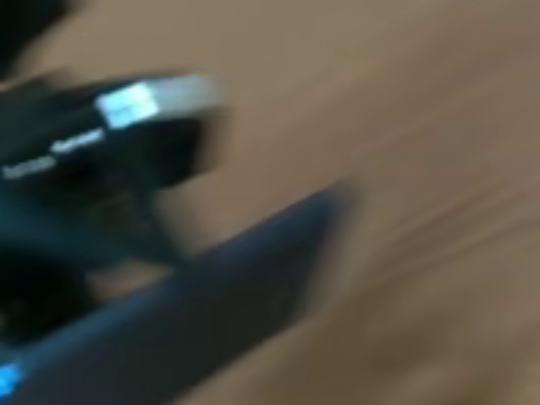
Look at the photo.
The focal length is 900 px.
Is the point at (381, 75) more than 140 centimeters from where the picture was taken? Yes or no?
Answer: No.
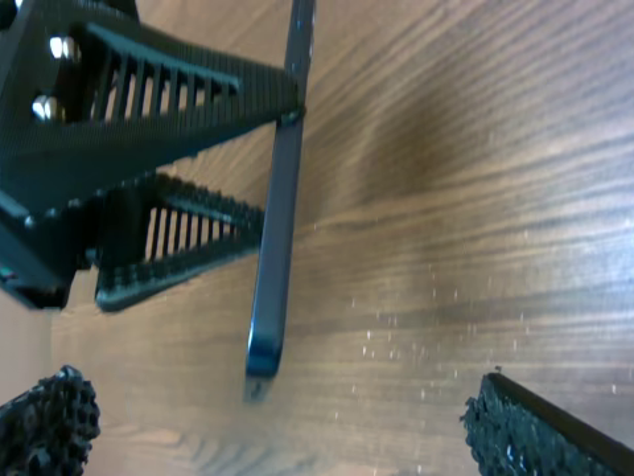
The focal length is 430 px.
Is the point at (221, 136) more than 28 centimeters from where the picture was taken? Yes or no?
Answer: No.
